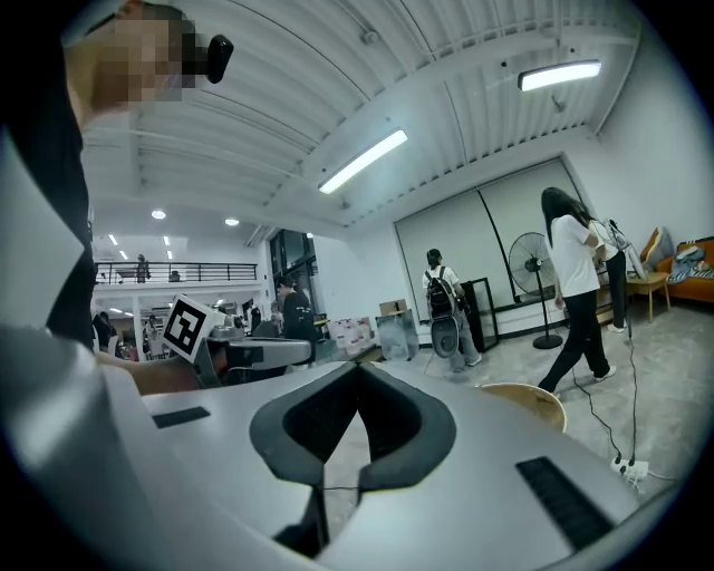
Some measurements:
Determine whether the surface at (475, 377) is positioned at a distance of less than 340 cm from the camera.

yes

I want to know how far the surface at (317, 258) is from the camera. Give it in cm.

480.5 cm

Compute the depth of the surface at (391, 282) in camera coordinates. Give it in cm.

345.8 cm

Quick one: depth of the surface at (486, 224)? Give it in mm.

2457 mm

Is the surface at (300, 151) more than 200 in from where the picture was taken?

no

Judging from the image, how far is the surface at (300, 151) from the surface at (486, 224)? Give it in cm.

306.0 cm

